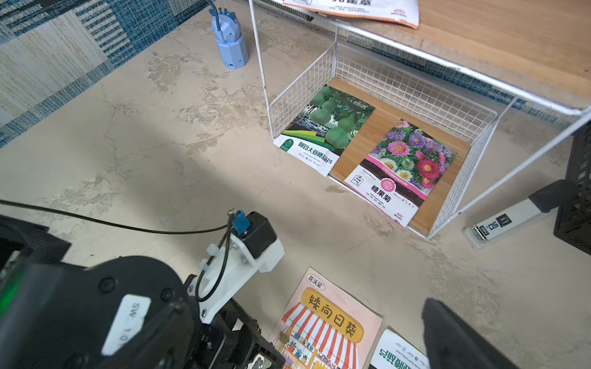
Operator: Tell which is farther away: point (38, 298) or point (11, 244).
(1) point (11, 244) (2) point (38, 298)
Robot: 1
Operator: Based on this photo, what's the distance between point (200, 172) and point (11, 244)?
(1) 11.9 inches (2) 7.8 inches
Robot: 1
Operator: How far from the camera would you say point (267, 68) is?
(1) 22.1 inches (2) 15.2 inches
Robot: 1
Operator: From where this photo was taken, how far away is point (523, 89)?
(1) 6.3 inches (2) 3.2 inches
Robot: 1
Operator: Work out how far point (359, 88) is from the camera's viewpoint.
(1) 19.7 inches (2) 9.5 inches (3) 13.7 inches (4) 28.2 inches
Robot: 1
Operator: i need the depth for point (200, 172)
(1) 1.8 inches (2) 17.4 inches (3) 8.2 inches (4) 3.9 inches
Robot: 2
